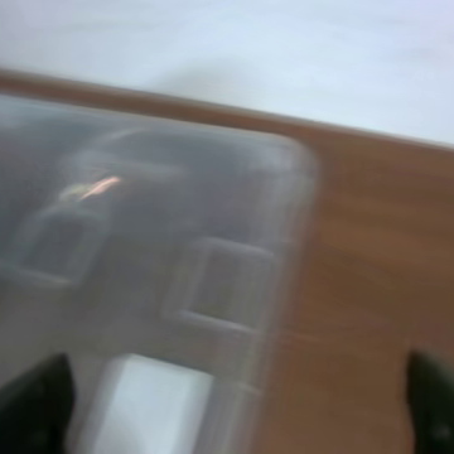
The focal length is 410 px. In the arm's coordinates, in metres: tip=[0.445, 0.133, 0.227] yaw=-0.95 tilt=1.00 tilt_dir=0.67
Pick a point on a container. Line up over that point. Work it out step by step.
Container: pixel (125, 215)
Where the gripper would land: (253, 450)
Gap right in the picture ≈ -0.123 m
Gap up in the picture ≈ 0.208 m
Picture right, in the arm's axes = (cos(yaw), sin(yaw)) = (cos(-0.95), sin(-0.95)) = (0.582, -0.813)
Picture up, in the arm's axes = (-sin(yaw), cos(yaw)) = (0.813, 0.582)
Move = gap right * picture right + gap up * picture up = -0.123 * (0.582, -0.813) + 0.208 * (0.813, 0.582) = (0.098, 0.221) m
Target = tip + move = (0.445, 0.133) + (0.098, 0.221) = (0.543, 0.354) m
Distance to move = sqrt(0.098^2 + 0.221^2) = 0.242 m
Lined up before the move (within 0.02 m)? 0.242 >= 0.02, so no
